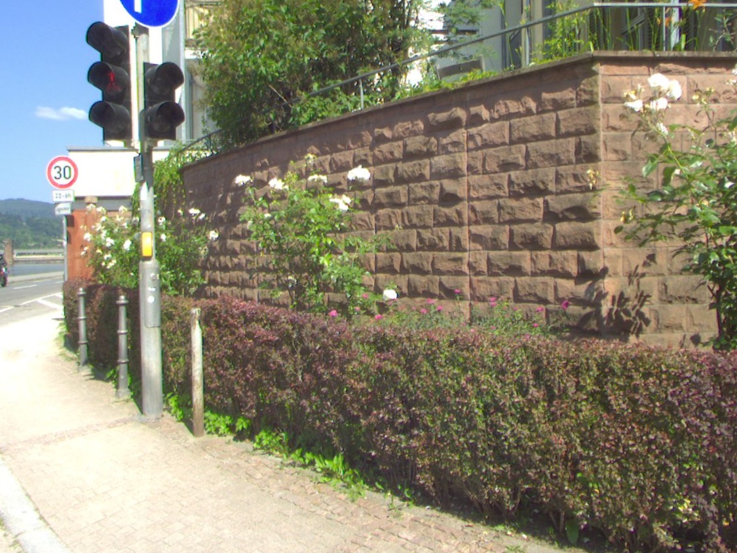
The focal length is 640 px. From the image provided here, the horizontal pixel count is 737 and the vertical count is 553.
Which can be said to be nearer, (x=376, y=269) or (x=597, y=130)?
(x=597, y=130)

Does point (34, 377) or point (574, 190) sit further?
point (34, 377)

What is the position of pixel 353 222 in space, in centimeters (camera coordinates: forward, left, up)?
(527, 13, 43)

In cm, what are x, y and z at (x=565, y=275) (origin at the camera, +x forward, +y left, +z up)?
(439, -132, 1)

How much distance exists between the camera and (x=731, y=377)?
14.1 ft

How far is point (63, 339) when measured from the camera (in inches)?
382

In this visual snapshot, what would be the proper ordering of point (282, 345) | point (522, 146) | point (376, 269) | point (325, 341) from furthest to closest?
point (376, 269) → point (522, 146) → point (282, 345) → point (325, 341)

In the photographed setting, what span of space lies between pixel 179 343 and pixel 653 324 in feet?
11.7

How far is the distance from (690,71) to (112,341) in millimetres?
5565

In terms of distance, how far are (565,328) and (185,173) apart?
628 cm

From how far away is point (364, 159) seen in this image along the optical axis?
5676mm

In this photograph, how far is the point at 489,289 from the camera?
481cm

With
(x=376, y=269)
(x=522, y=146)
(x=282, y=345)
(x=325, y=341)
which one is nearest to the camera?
(x=325, y=341)

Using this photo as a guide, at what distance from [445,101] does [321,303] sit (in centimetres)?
182

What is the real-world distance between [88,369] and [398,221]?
390 cm

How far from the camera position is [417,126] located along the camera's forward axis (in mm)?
5201

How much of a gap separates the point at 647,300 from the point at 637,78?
4.52ft

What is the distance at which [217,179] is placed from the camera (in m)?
7.91

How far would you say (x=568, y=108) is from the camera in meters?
4.31

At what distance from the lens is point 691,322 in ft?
14.1

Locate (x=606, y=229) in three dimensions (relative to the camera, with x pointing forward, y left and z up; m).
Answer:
(4.20, -1.52, 0.29)

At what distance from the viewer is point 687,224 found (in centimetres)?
368
